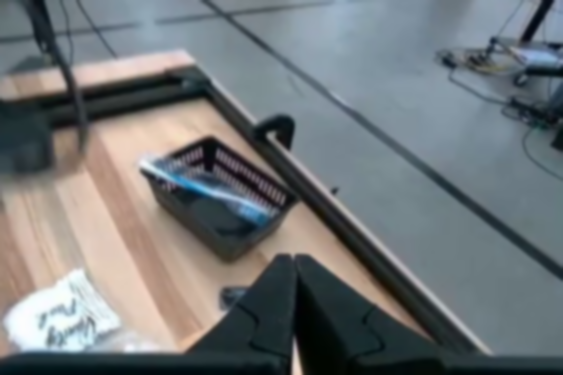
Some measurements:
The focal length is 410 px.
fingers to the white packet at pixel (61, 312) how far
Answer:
353 mm
